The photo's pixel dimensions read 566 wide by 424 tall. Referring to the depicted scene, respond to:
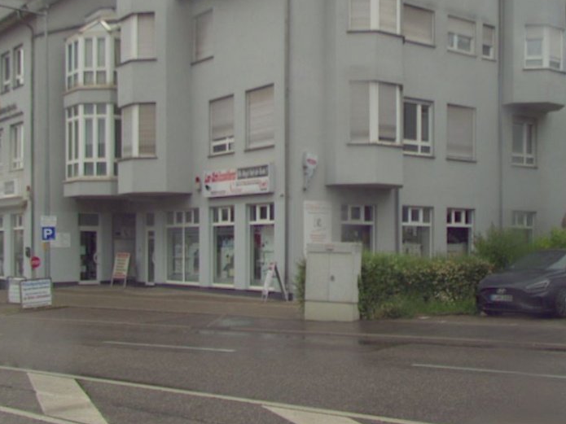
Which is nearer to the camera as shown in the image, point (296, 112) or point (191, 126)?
point (296, 112)

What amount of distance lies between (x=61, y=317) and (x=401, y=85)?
11.1 m

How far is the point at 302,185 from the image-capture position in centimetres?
2219

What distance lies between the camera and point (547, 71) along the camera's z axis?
27.2m

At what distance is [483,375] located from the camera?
361 inches

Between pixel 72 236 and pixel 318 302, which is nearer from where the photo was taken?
pixel 318 302

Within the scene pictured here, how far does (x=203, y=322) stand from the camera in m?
17.4

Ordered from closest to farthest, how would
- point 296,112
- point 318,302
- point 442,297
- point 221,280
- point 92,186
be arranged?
point 318,302
point 442,297
point 296,112
point 221,280
point 92,186

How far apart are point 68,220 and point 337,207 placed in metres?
11.1

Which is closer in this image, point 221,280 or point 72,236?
point 221,280

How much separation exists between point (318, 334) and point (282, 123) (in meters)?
9.14

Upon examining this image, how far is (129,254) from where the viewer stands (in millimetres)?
30495

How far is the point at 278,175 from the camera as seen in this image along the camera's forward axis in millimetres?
22527

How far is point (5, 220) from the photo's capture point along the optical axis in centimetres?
3096

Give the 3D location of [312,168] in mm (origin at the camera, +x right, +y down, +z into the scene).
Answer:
(799, -1160, 22197)

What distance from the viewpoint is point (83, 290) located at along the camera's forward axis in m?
28.8

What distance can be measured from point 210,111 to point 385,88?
19.3 feet

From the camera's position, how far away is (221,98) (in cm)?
2493

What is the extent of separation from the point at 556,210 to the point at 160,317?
16696 millimetres

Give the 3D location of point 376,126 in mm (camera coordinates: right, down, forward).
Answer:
(2580, -2269, 22433)

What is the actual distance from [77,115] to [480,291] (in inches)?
698

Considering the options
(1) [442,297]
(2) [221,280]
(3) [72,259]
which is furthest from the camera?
(3) [72,259]

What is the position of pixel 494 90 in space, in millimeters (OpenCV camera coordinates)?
(7104, -3952, 27444)
